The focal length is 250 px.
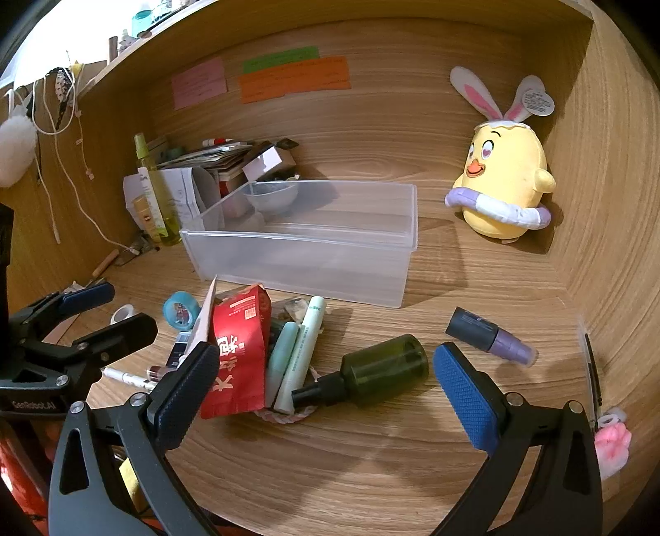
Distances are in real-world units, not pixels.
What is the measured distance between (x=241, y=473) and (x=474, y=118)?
1.786ft

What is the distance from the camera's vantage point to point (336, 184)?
34.1 centimetres

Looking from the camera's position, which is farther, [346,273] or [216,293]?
[216,293]

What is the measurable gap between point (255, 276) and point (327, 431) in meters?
0.18

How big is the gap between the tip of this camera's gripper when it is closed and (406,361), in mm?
63

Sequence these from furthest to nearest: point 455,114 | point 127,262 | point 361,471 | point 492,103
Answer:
point 127,262 > point 455,114 > point 492,103 > point 361,471

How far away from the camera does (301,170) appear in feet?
1.53

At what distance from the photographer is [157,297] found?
296 mm

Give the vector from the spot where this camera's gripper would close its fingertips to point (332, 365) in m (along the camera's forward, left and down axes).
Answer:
(0.073, -0.004, 0.040)

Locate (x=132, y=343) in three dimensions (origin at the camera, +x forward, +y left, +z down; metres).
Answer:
(0.105, 0.104, 0.038)

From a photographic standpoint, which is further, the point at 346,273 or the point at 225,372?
the point at 346,273

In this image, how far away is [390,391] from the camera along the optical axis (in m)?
0.15

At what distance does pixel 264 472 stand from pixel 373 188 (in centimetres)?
33.8

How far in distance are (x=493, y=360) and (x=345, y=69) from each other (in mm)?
461

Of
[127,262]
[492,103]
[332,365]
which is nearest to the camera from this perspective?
[332,365]

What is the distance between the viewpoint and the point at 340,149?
1.388ft

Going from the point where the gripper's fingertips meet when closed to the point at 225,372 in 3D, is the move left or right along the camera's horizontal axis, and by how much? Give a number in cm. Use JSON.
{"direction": "left", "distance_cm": 7.7}

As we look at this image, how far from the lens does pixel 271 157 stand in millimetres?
390

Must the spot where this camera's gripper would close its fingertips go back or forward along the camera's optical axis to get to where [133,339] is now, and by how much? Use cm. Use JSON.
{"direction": "back", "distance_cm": 2.4}

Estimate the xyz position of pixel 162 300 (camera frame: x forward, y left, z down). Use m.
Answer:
(0.291, 0.219, 0.036)

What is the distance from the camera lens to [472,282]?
0.855ft

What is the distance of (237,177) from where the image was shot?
0.41 m

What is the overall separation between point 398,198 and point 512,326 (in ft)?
0.71

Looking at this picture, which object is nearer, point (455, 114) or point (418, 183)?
point (455, 114)

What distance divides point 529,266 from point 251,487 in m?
0.39

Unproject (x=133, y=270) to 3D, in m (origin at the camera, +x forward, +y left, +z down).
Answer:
(0.366, 0.348, -0.006)

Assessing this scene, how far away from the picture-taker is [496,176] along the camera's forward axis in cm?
25.2
